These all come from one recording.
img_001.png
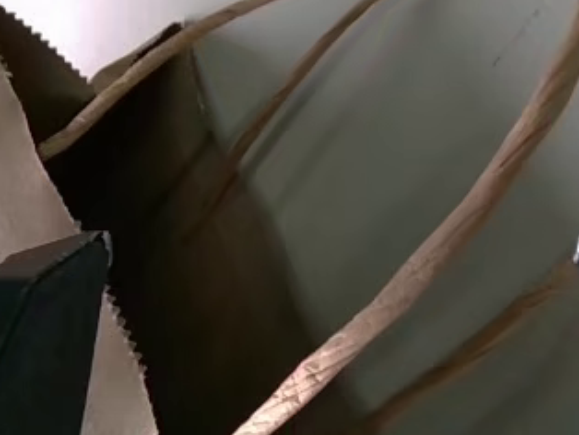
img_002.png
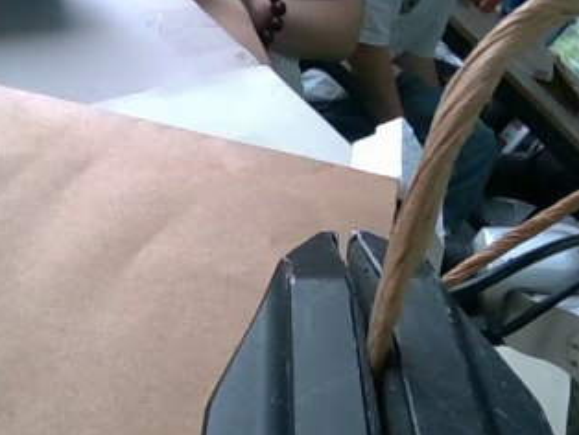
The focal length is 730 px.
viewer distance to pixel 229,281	0.189 m
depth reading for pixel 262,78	0.680 m
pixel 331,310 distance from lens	0.072 m
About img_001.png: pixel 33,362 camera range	0.075 m
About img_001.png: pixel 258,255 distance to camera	0.177 m
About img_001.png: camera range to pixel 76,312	0.091 m
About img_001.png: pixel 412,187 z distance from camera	0.146 m
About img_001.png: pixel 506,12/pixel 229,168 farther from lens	Pixel 229,168
